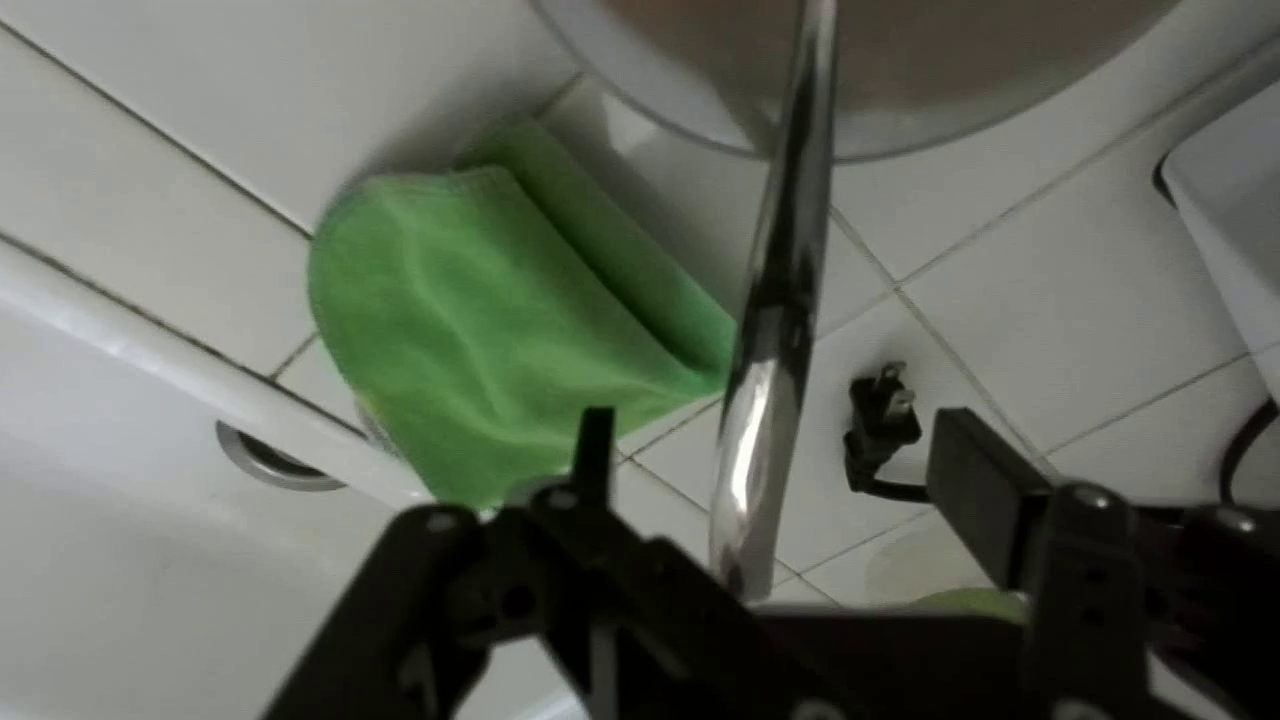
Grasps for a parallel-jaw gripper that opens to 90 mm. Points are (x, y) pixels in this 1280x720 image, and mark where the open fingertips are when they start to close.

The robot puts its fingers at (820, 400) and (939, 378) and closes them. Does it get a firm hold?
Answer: Yes

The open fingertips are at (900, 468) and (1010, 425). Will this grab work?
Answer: No

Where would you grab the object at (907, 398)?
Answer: [[814, 388], [919, 457]]

